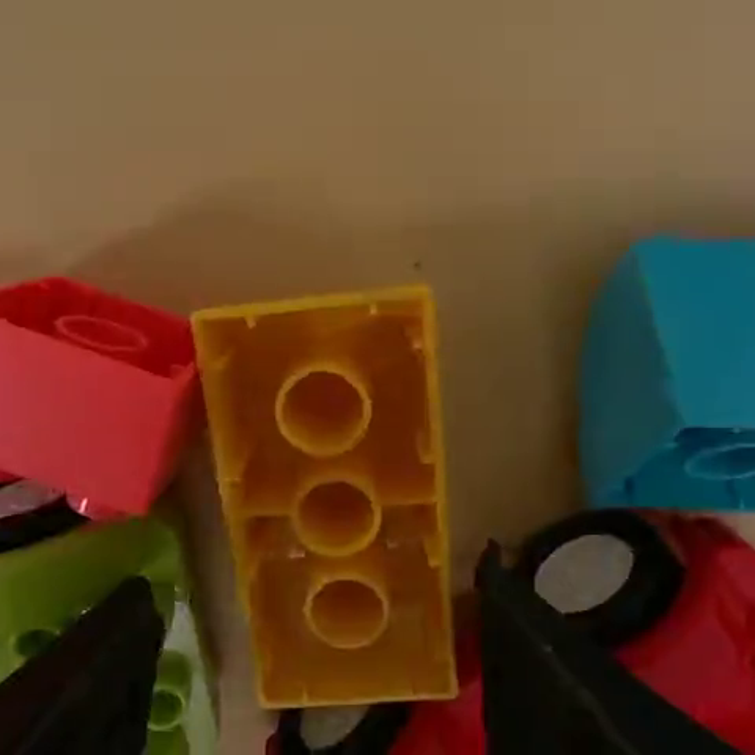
How far must the end effector travel sideways and vertically to aim directly at the yellow block at [342, 502]? Roughly is fine. Say it as you would aloud. right: four millimetres; up: fifteen millimetres
How far sideways must you move the gripper to be aligned with the light-blue block at [719, 371]? Roughly is fine. Say it as you would aloud. right: fifty-one millimetres
Measure the sideways offset of the red block at [60, 394] from the jaws. Roughly is fine. Say it as you would aloud. left: thirty-three millimetres
